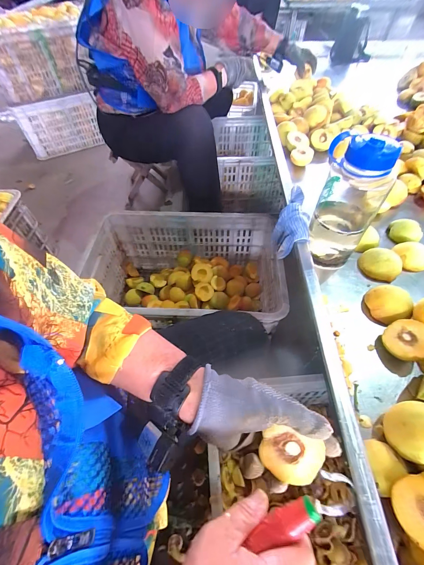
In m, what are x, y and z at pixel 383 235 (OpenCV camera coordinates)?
(0.352, -0.097, 0.529)

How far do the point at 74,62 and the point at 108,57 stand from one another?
72.8 cm

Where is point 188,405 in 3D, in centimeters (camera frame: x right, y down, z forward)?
(-2.3, 12.2, 25.5)

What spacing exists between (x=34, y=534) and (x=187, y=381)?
144 mm

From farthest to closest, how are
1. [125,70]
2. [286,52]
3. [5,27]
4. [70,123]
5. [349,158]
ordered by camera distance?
[70,123] > [5,27] > [286,52] > [125,70] > [349,158]

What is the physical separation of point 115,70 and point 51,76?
0.753 metres

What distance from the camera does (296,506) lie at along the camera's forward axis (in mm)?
201

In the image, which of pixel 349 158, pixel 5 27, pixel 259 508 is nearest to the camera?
pixel 259 508

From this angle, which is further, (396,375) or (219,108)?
(219,108)

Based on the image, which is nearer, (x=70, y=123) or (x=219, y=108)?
(x=219, y=108)

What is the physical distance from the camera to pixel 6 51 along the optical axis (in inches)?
43.27

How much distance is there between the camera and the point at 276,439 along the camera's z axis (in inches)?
10.11

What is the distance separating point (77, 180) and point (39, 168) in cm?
28.0

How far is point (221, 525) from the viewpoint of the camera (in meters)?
0.199

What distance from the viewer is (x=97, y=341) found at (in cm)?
27.3

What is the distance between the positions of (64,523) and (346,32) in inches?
65.30

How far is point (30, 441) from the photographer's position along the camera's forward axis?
15.4cm

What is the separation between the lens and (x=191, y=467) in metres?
0.627

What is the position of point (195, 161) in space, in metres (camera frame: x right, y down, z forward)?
(-0.061, -0.455, 0.972)

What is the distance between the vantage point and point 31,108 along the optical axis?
4.174 ft

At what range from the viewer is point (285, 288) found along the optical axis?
60.8 centimetres

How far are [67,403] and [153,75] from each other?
847mm

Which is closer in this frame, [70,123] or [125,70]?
[125,70]
